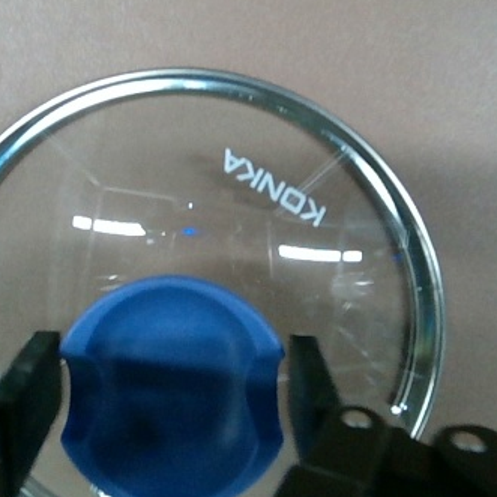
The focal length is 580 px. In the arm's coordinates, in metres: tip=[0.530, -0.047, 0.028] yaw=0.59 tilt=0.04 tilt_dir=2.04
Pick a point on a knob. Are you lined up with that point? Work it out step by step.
Knob: at (171, 407)
Where the gripper would land: (173, 384)
Gap right in the picture ≈ 0.001 m
Gap up in the picture ≈ 0.001 m
Picture right, in the arm's axes = (cos(yaw), sin(yaw)) = (cos(0.59), sin(0.59)) = (0.831, 0.556)
Picture up, in the arm's axes = (-sin(yaw), cos(yaw)) = (-0.556, 0.831)
Move = gap right × picture right + gap up × picture up = 0.001 × (0.831, 0.556) + 0.001 × (-0.556, 0.831) = (0.000, 0.001) m
Goal = tip + move = (0.530, -0.047) + (0.000, 0.001) = (0.530, -0.046) m
Distance to move = √(0.000² + 0.001²) = 0.001 m
Lined up (within 0.02 m)? 0.001 < 0.02, so yes
